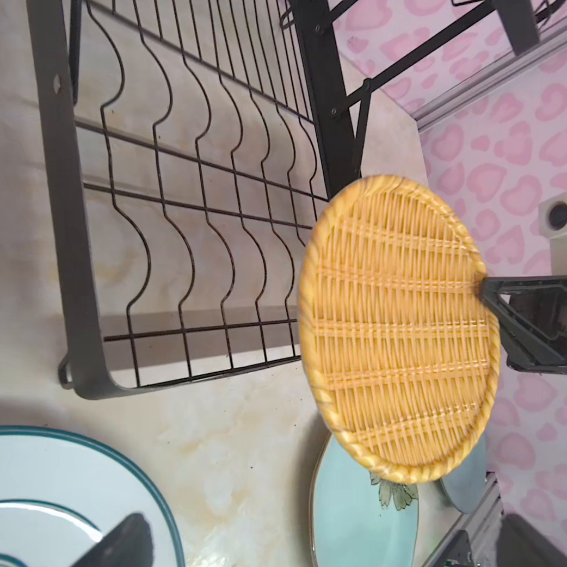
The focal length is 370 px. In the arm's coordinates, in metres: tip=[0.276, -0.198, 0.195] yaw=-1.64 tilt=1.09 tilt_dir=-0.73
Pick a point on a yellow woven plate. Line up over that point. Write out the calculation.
Yellow woven plate: pixel (401, 336)
Where the gripper would land: (66, 493)
Error right in the picture ≈ 0.129 m
Error up in the picture ≈ 0.086 m
Picture right, in the arm's axes = (cos(yaw), sin(yaw)) = (cos(-1.64), sin(-1.64)) = (-0.069, -0.998)
Picture up, in the arm's axes = (-sin(yaw), cos(yaw)) = (0.998, -0.069)
Move = error right · picture right + error up · picture up = 0.129 · (-0.069, -0.998) + 0.086 · (0.998, -0.069) = (0.077, -0.135) m
New position = tip + move = (0.276, -0.198) + (0.077, -0.135) = (0.353, -0.333) m
Distance to move = √(0.077² + (-0.135)²) = 0.155 m
Lined up already (within 0.02 m)? 0.155 ≥ 0.02, so no
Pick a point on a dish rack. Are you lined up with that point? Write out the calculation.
Dish rack: pixel (205, 141)
Where the gripper would land: (66, 493)
Error right in the picture ≈ 0.058 m
Error up in the picture ≈ 0.270 m
Picture right, in the arm's axes = (cos(yaw), sin(yaw)) = (cos(-1.64), sin(-1.64)) = (-0.069, -0.998)
Picture up, in the arm's axes = (-sin(yaw), cos(yaw)) = (0.998, -0.069)
Move = error right · picture right + error up · picture up = 0.058 · (-0.069, -0.998) + 0.270 · (0.998, -0.069) = (0.265, -0.077) m
New position = tip + move = (0.276, -0.198) + (0.265, -0.077) = (0.541, -0.275) m
Distance to move = √(0.265² + (-0.077)²) = 0.276 m
Lined up (within 0.02 m)? 0.276 ≥ 0.02, so no
